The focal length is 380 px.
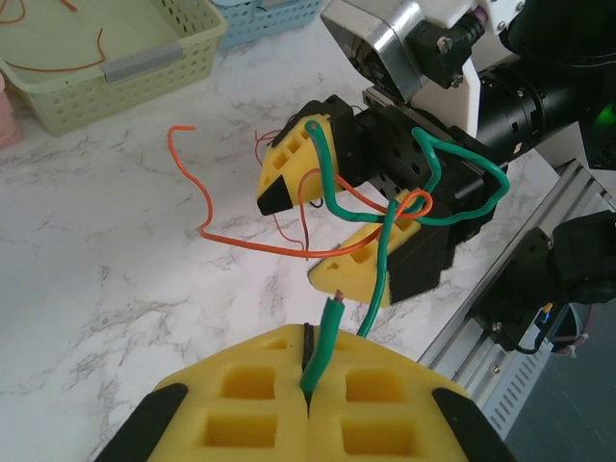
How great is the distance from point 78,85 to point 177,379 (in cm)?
35.5

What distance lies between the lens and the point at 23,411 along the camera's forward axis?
0.289 m

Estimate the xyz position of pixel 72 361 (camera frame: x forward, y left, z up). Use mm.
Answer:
(311, 196, -110)

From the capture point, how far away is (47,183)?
35.7 cm

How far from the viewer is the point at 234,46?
49.6 centimetres

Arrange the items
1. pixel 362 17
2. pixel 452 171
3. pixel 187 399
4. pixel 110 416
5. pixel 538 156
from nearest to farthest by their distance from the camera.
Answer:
pixel 187 399, pixel 362 17, pixel 452 171, pixel 110 416, pixel 538 156

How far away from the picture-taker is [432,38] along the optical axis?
0.141 meters

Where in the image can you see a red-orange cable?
(241, 243)

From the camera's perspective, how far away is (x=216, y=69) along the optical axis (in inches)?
18.65

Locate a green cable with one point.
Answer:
(385, 241)

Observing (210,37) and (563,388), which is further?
(563,388)

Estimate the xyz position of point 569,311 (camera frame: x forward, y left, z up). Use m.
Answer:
(0.520, -0.368, -0.113)

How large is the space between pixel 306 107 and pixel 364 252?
10.2 centimetres

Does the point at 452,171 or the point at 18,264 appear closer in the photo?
the point at 452,171

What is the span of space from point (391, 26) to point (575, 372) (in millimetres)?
541

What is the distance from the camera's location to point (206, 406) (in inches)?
2.35

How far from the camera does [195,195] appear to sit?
40.2cm

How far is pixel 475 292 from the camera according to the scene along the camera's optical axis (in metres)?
0.481

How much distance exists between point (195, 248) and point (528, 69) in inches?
12.31
